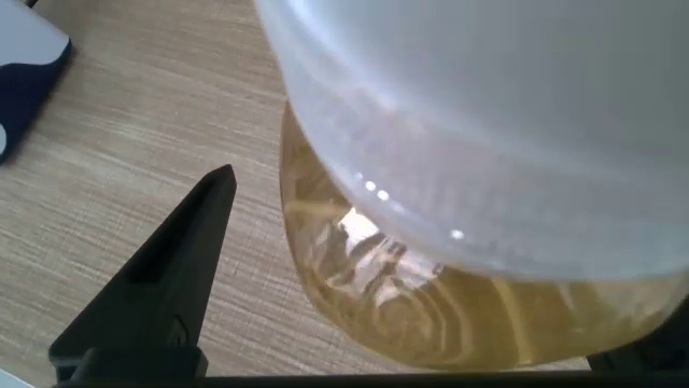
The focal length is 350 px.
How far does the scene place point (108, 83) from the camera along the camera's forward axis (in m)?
0.25

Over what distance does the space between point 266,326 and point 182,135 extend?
13.1cm

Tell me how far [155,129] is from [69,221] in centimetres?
7.6

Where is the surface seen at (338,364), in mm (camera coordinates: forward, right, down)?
(168, -2, 82)

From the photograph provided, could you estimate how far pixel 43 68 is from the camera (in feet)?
0.80

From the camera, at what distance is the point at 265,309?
182 mm

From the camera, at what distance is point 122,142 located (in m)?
0.23

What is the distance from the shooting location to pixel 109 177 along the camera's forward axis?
0.22 meters

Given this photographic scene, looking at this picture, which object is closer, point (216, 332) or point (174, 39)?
point (216, 332)

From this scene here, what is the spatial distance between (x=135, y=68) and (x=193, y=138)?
0.261 feet

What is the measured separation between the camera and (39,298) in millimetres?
200

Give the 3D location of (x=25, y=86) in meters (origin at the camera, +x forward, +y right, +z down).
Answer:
(0.237, -0.215, -0.072)

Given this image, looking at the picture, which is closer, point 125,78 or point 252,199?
point 252,199

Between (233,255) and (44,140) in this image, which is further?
(44,140)

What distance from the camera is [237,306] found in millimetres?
184

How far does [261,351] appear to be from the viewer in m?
0.17

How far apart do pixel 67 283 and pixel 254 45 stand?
0.610ft

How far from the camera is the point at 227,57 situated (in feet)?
0.79

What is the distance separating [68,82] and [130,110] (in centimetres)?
6.2

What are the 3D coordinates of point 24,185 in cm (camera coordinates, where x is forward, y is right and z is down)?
(22.7, -20.7, -0.5)

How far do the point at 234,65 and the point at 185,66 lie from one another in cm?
3.6
